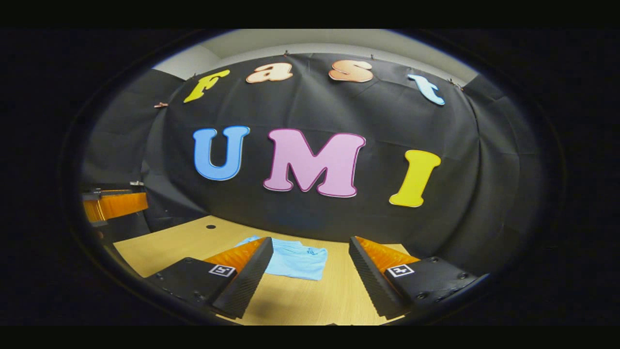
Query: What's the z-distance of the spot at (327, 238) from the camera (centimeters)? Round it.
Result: 65
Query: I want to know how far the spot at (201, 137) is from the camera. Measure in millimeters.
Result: 565
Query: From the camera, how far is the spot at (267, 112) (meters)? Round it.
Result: 0.49
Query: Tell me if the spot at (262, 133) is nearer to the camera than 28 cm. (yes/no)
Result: No.
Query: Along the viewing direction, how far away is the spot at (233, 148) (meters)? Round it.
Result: 0.57
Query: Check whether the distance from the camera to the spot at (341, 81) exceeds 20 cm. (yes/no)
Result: Yes.
